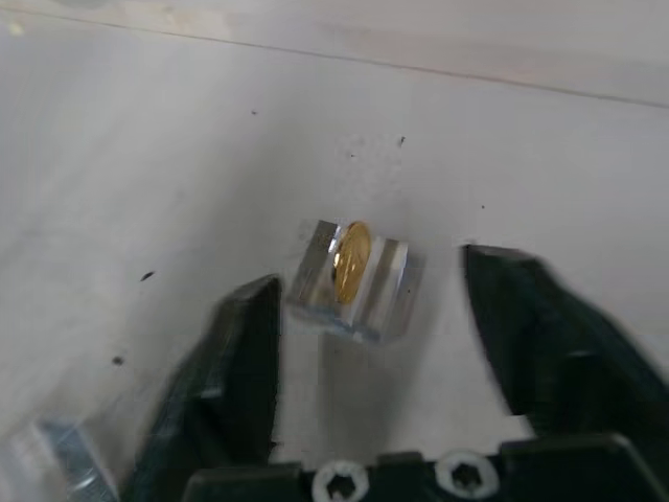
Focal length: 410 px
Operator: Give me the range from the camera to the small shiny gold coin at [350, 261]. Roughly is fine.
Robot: ~12 cm
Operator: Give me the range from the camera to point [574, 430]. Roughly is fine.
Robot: ~7 cm
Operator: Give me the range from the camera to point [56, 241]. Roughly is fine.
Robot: ~14 cm
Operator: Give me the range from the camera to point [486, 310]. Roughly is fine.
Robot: ~9 cm
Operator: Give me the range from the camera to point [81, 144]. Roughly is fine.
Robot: ~16 cm
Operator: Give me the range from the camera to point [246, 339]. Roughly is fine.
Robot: ~8 cm
